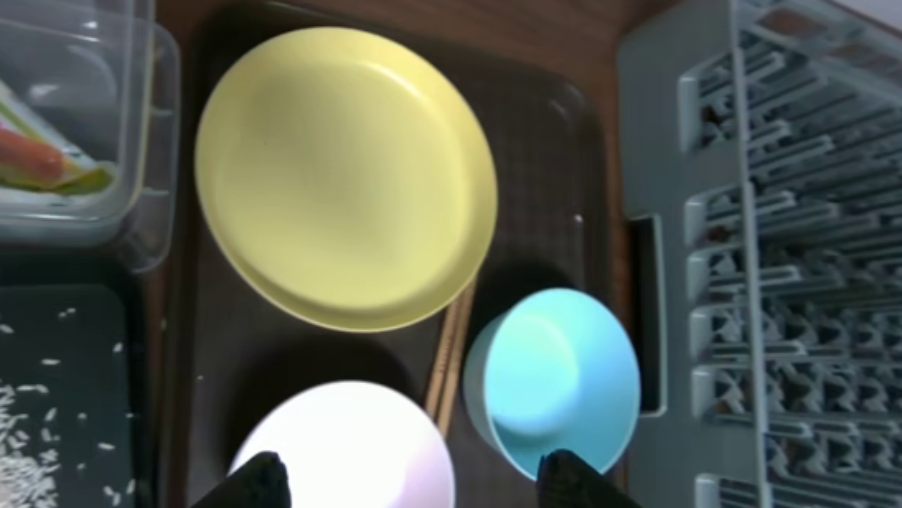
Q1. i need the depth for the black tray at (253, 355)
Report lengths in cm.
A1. The camera is 30.0 cm from the black tray at (253, 355).

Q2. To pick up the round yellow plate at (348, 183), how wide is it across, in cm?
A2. 18.3 cm

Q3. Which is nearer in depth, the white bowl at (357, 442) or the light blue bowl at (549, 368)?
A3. It's the white bowl.

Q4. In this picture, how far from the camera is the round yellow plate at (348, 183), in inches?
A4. Somewhere near 13.0 in.

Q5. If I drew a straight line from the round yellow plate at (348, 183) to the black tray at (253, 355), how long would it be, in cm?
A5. About 11.8 cm.

